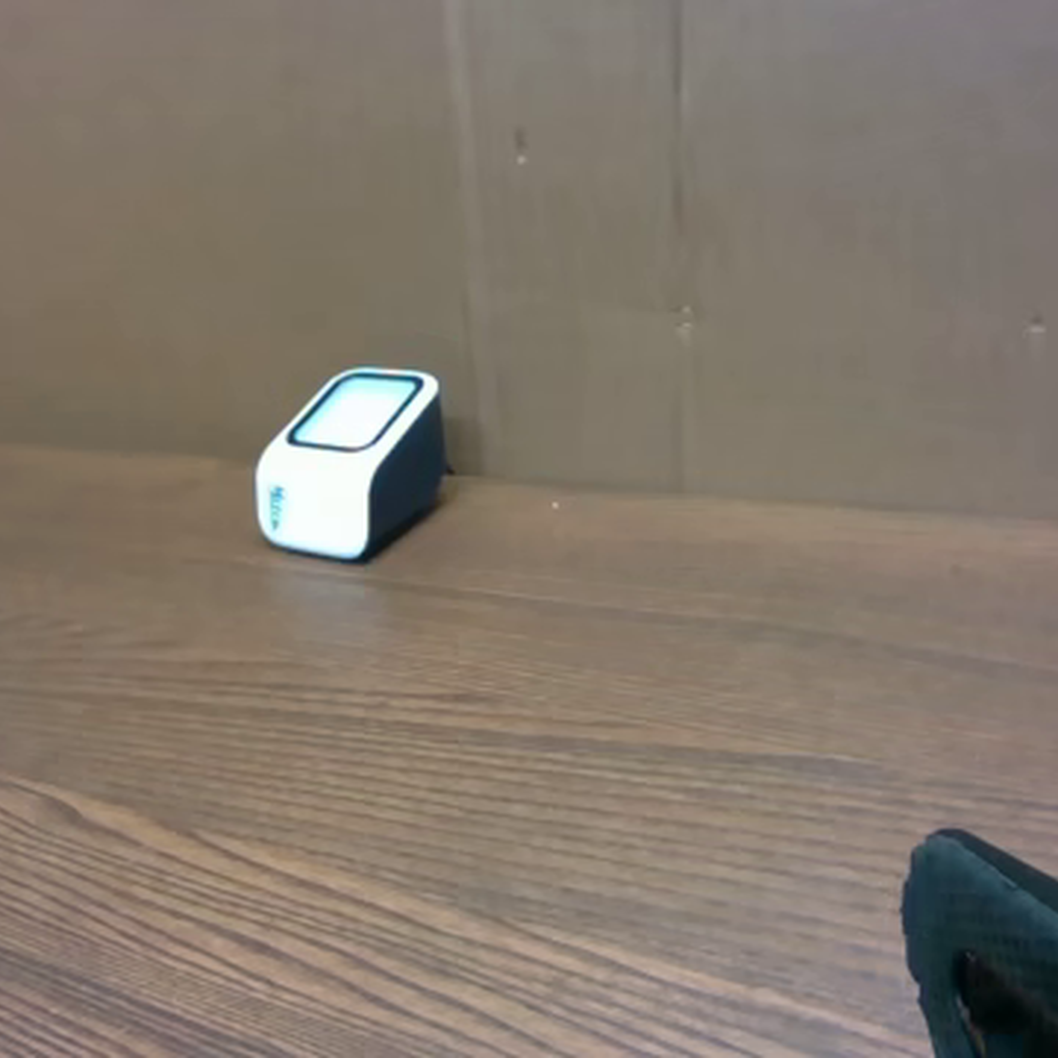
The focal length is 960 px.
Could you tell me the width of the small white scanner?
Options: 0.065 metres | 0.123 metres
0.123 metres

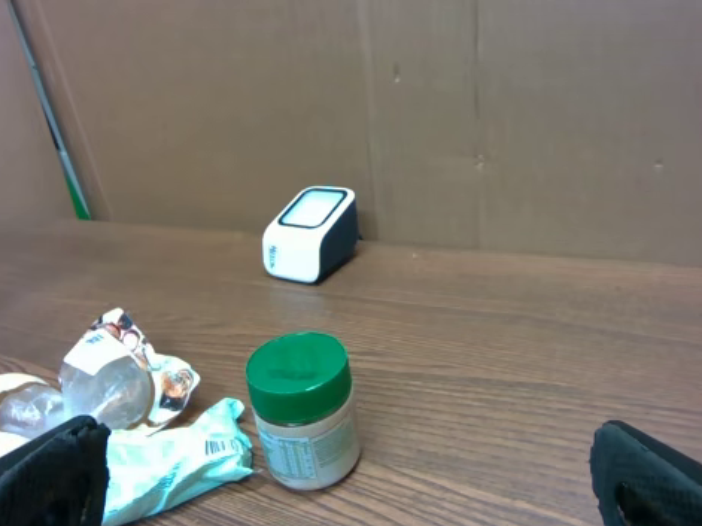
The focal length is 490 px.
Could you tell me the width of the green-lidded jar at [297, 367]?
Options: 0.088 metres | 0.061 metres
0.061 metres

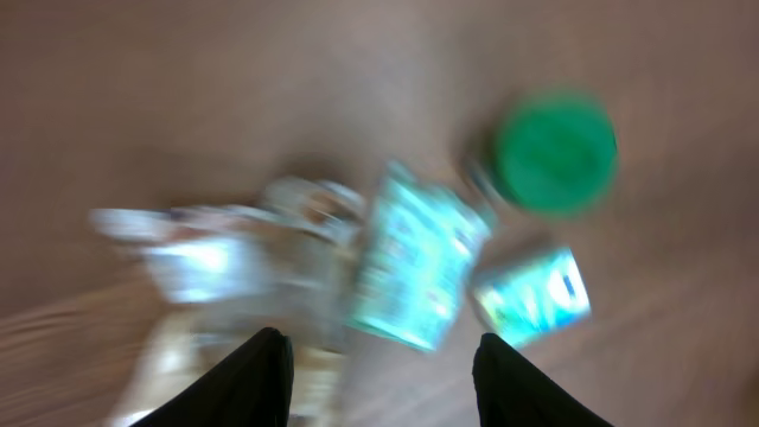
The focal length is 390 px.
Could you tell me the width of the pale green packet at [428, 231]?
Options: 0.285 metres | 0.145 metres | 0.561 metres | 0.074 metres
0.074 metres

